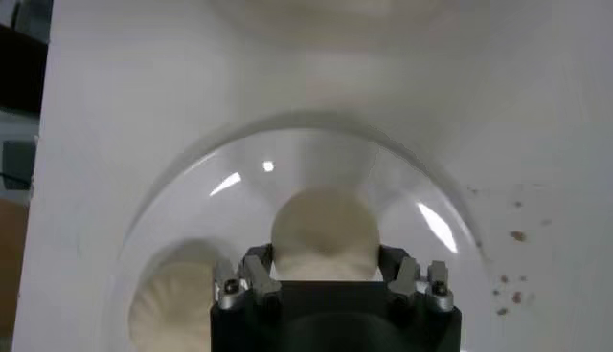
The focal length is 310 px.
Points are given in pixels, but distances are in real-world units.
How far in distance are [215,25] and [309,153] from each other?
0.509 ft

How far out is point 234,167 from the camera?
270 millimetres

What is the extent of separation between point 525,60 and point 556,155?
0.098 metres

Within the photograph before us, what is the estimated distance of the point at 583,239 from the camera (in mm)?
299

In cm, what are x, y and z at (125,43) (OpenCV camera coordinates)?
(-17.4, -12.7, 29.4)

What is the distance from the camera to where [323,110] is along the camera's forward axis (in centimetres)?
29.7

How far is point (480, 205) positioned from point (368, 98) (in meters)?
0.148

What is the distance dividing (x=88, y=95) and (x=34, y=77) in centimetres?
56.1

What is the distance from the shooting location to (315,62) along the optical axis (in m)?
0.300

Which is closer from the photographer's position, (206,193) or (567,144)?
(206,193)

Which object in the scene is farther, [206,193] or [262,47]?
[262,47]

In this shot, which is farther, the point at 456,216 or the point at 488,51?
the point at 488,51

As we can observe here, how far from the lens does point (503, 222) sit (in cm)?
29.7

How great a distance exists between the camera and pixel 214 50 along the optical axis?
0.296 m

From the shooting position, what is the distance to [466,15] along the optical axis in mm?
308

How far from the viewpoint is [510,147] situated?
0.988 ft

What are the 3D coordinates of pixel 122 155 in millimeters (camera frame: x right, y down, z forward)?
(-173, -20, 286)

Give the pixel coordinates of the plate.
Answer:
(287, 158)
